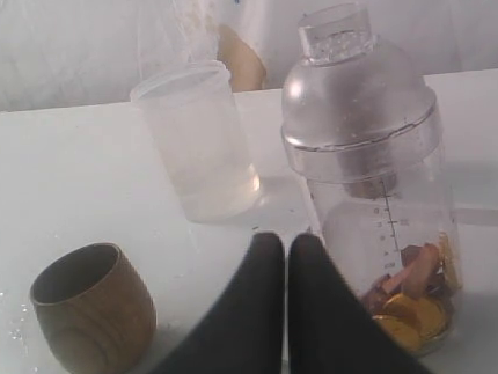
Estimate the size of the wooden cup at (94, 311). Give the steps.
True span ≈ 9.7 cm
Edge pixels: (66, 254), (124, 371)
Span in the image = √((124 - 66)² + (371 - 254)²) = 131 px
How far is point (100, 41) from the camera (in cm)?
113.3
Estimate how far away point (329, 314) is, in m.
0.09
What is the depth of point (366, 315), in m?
0.09
